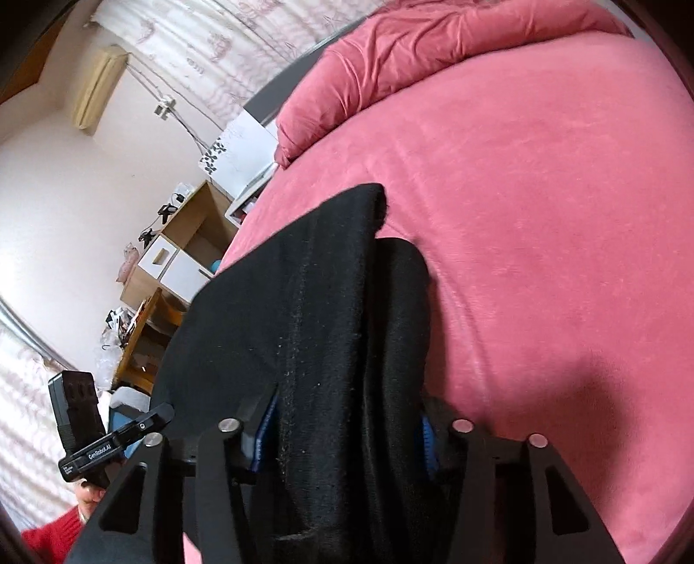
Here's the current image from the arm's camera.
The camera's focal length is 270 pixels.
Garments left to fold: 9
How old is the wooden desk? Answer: Can't tell from the photo.
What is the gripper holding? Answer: It is holding a piece of black folded fabric.
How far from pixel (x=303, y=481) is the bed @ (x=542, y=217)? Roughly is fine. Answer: It comes to 0.17 metres.
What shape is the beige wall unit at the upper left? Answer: It is a long, rounded rectangle.
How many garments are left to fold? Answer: There are 9 garments left to fold.
